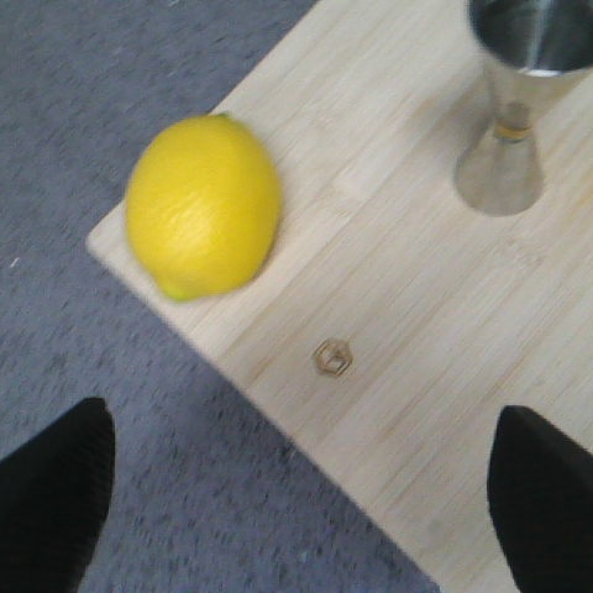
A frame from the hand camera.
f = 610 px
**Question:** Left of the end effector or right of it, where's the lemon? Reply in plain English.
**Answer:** The side of the gripper that the lemon is on is the left.

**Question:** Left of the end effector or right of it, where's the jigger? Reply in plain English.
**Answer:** For alignment with the jigger, the direction of travel is right.

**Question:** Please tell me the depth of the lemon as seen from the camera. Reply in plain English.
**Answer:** The distance between the lens and the lemon is 9.4 inches.

